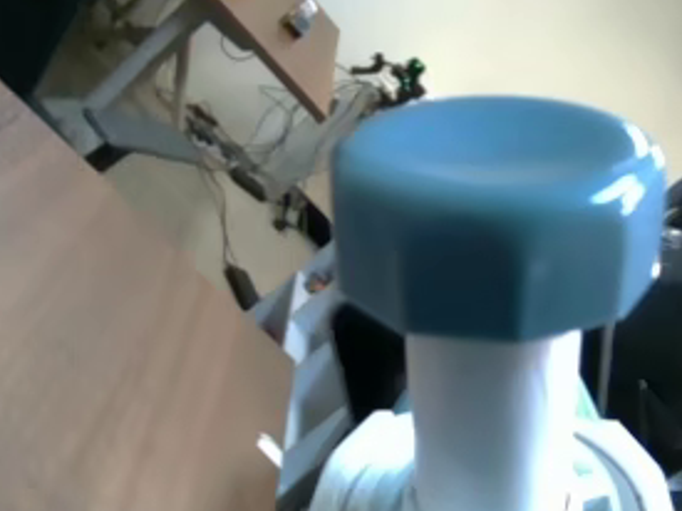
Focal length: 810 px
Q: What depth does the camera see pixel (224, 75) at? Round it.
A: Around 3.5 metres
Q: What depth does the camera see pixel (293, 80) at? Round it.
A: Around 2.1 metres
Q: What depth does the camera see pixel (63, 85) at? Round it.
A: Around 2.7 metres
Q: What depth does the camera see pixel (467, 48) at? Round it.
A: Around 3.9 metres
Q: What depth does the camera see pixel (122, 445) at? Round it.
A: Around 0.6 metres
